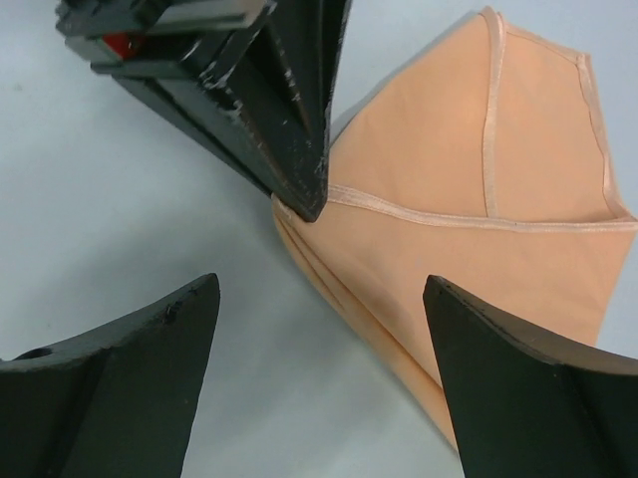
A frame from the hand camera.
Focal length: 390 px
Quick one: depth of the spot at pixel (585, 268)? 28.1 centimetres
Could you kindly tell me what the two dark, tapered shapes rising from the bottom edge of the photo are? They appear to be the fingers of the gripper that the camera is mounted on.
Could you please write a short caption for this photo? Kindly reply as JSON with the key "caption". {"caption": "A robot's-eye view of a hemmed cloth being touched by a black mechanical tool on a plain surface"}
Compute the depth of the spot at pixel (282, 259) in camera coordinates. 18.6 centimetres
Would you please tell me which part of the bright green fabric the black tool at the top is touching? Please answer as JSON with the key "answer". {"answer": "The fabric is actually peach-orange rather than bright green, and the black tool is at its left corner."}
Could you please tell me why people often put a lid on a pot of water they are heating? A lid keeps heat and steam in, so the water boils sooner.
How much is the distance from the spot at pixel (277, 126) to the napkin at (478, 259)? 16.8 centimetres
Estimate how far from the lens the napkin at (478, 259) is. 24.0 centimetres
